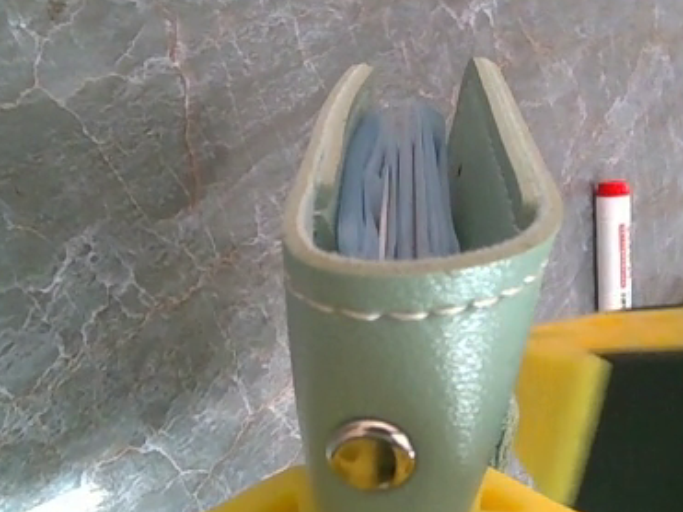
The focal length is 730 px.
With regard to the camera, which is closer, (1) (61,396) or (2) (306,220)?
(2) (306,220)

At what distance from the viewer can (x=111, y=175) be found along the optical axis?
0.15 meters

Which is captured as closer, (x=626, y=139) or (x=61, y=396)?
(x=61, y=396)

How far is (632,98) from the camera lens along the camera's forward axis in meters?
0.36

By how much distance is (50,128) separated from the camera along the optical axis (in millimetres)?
141

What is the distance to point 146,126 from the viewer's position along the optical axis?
0.514 ft

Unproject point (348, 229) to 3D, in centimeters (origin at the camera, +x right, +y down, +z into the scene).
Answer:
(0.1, -0.3, 7.6)

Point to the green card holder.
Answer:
[413,255]

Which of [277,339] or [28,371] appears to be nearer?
[28,371]

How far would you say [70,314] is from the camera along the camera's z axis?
0.15 metres

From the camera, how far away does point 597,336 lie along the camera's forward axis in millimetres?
161

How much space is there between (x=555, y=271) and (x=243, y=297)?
6.76 inches

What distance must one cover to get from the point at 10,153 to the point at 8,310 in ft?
0.10

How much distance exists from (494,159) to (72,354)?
106mm

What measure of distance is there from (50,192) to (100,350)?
0.113 ft

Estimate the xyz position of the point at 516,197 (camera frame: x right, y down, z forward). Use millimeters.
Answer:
(16, -5, 65)

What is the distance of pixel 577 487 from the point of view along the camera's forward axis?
0.14 m

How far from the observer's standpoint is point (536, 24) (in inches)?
10.93
